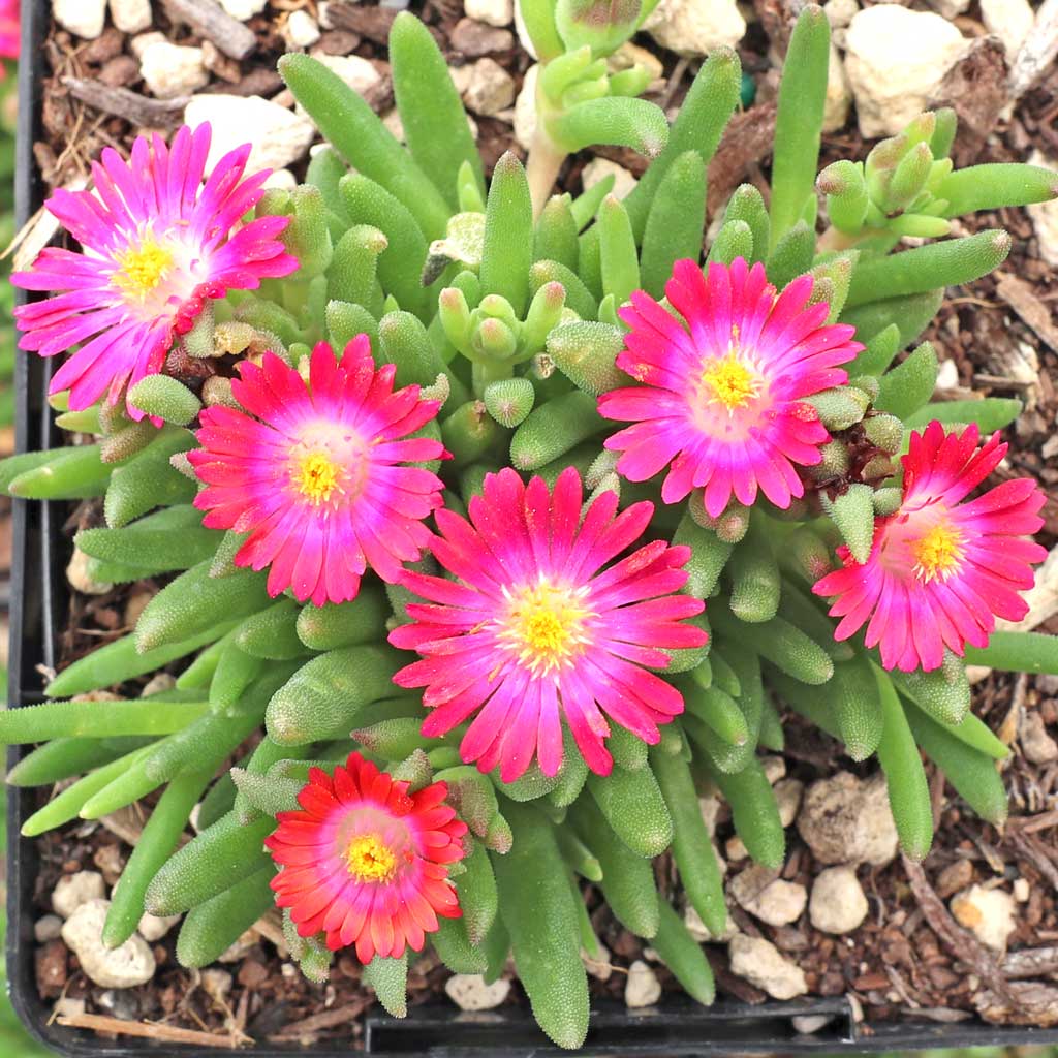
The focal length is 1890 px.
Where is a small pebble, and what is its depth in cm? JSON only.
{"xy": [102, 957], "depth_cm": 25.0}
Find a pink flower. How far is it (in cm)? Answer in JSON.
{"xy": [546, 624], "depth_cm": 20.0}
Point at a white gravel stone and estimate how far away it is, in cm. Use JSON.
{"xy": [252, 129], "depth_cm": 25.8}
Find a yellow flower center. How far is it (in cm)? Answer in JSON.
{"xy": [546, 625], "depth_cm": 20.0}
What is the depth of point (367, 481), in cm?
20.1
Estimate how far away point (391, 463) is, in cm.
20.1
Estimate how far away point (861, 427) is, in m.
0.20
